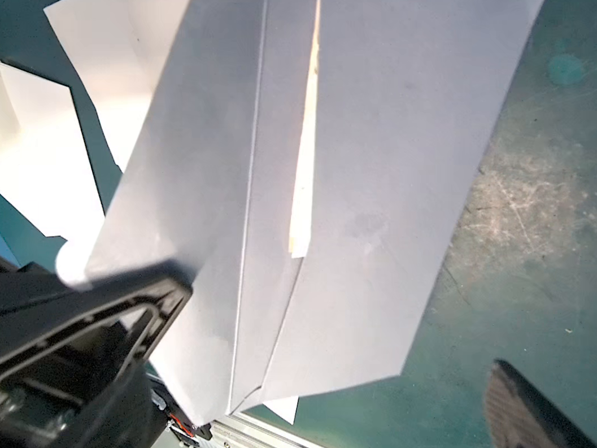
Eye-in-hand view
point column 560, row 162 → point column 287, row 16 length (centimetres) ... 13.9
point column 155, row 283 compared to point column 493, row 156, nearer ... point column 155, row 283
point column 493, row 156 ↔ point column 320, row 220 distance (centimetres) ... 9.4
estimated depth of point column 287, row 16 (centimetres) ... 10.9
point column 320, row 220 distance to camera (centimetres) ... 15.4
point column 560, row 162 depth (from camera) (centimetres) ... 16.7
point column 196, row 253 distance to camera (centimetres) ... 14.4
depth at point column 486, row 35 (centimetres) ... 13.7
